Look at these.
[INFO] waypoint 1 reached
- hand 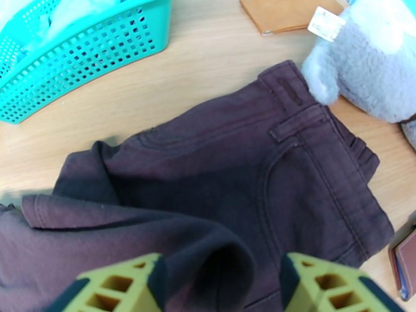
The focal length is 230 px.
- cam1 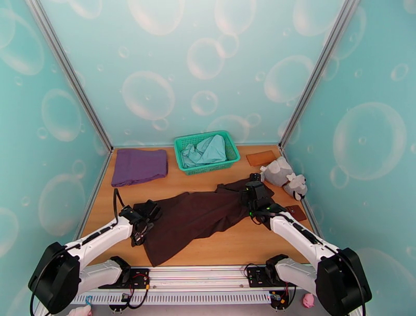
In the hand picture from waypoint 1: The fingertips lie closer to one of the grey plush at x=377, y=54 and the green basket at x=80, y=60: the grey plush.
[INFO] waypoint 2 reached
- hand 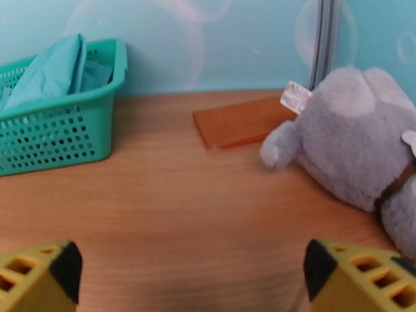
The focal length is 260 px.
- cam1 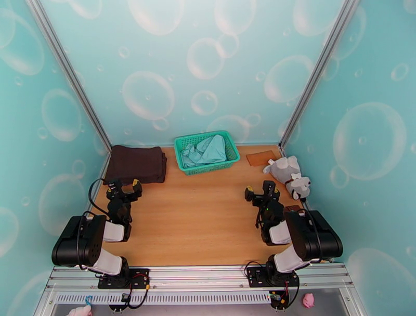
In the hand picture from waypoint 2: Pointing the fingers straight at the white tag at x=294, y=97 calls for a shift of 3.9 inches to the right and 0.0 inches up.
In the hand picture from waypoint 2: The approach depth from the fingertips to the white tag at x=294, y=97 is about 6.9 inches.
